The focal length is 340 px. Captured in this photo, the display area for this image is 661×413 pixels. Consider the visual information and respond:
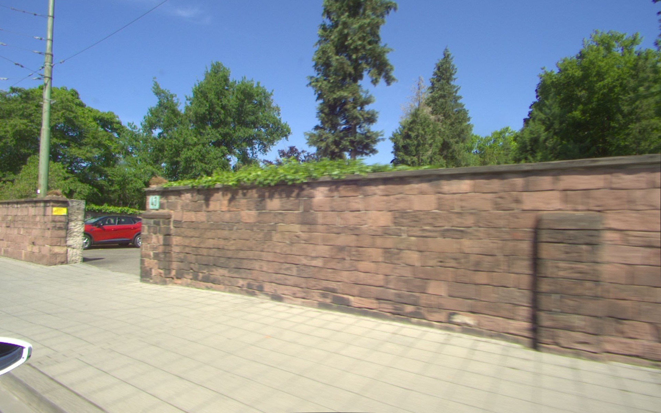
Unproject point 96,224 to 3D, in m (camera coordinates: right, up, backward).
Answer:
(-11.00, -0.53, -15.85)

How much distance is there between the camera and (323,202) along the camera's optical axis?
5.29 meters

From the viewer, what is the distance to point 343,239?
5069 millimetres

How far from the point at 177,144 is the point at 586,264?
31.4 metres

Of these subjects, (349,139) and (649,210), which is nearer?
(649,210)

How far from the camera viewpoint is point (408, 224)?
14.9ft

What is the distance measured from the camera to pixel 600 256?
3.45 meters

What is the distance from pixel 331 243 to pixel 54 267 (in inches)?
361

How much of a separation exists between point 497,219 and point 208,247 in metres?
5.20

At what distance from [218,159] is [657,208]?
101ft

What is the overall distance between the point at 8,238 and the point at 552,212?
16.1 metres

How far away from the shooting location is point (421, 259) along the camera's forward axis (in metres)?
4.43

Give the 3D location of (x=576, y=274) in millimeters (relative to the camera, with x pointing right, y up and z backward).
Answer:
(2582, -620, -3553)

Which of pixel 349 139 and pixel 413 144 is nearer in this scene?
pixel 349 139

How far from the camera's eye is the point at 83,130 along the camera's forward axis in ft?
103

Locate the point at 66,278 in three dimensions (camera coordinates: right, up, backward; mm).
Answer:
(-6336, -1522, -8094)

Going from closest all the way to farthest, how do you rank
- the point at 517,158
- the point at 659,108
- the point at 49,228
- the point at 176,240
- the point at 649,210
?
the point at 649,210, the point at 176,240, the point at 659,108, the point at 49,228, the point at 517,158

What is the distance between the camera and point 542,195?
12.2 feet

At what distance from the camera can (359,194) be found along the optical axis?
4.95 meters

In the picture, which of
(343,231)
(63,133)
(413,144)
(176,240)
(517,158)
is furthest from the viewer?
(63,133)

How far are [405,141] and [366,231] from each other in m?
19.1

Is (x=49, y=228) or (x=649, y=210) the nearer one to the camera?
(x=649, y=210)

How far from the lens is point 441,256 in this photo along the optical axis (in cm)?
429
